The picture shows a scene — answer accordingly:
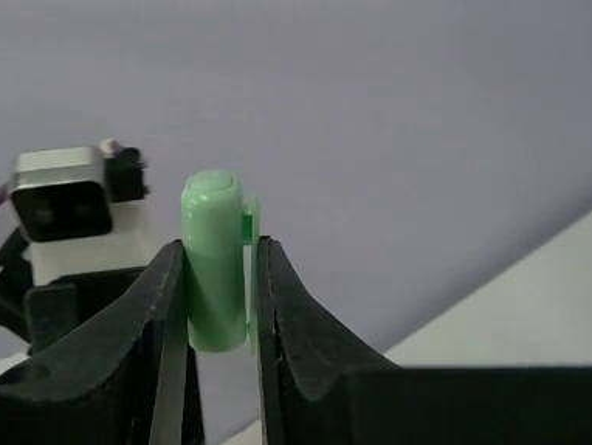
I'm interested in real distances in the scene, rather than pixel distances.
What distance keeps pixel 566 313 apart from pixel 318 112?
313 mm

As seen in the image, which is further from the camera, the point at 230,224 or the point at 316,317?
the point at 230,224

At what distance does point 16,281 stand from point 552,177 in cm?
57.6

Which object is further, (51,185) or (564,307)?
(564,307)

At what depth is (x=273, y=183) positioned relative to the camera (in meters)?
0.695

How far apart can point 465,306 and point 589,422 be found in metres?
0.697

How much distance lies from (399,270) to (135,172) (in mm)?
507

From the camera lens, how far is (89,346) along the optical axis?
8.5cm

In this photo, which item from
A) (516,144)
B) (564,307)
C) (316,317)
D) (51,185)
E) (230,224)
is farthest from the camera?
(516,144)

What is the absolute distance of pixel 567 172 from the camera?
69.6 cm

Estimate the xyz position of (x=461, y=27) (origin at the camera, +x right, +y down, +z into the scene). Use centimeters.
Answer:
(17.1, -20.3, 63.6)

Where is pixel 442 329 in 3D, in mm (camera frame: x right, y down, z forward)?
(160, 117, 699)

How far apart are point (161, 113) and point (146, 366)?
614 millimetres

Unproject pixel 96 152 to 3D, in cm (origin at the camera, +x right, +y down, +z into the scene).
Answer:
(-9.1, -3.2, 27.2)

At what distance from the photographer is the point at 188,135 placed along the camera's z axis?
672 millimetres

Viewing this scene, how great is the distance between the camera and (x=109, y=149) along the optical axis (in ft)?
0.908

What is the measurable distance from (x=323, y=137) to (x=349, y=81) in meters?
0.067

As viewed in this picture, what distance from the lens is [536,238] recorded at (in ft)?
2.370

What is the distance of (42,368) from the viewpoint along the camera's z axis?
0.075 meters

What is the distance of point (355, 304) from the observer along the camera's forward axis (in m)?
0.752

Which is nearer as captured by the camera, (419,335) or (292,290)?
(292,290)

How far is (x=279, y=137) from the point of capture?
2.214 ft

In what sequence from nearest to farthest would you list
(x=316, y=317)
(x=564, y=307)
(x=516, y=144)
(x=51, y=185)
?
(x=316, y=317) → (x=51, y=185) → (x=564, y=307) → (x=516, y=144)
